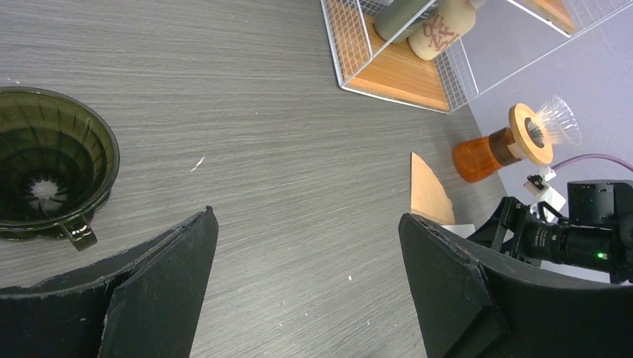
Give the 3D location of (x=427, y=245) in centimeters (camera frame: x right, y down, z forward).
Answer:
(3.9, 2.3, 11.4)

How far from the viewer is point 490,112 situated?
783 millimetres

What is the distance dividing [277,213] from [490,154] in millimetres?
441

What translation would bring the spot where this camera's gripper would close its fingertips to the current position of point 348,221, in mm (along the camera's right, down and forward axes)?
(49, 41, 311)

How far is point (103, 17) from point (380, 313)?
0.500 meters

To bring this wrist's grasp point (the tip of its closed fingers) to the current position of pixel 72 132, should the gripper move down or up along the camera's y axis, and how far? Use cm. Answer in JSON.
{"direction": "up", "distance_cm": 5.7}

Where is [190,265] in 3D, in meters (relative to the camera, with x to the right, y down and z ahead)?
(-0.045, 0.031, 0.115)

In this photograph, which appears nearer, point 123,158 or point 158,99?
point 123,158

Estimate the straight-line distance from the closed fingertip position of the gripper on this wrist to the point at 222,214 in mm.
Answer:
239

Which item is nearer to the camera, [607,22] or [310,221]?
[310,221]

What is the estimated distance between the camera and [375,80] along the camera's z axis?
0.585 metres

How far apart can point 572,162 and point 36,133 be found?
877mm

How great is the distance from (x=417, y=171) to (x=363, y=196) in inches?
5.88

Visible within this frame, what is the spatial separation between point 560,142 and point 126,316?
2.141 ft

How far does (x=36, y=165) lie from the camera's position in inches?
10.72

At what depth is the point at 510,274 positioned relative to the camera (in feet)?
0.240

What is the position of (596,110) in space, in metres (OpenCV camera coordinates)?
(0.554, -0.138, 0.631)

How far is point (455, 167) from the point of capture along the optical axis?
659 millimetres

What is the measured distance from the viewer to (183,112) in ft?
1.242

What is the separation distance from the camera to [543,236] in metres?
0.467

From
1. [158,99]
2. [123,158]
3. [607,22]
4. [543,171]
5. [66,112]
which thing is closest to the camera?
[66,112]

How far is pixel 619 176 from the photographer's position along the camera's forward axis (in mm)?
623

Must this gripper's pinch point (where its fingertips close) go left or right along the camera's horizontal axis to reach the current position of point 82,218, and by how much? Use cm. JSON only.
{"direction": "left", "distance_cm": 16.5}

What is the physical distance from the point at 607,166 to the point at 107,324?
84.5 centimetres

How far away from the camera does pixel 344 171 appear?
487mm

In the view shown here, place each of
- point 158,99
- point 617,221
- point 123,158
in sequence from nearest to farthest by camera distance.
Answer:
point 123,158
point 158,99
point 617,221

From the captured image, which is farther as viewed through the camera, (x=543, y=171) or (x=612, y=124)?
(x=612, y=124)
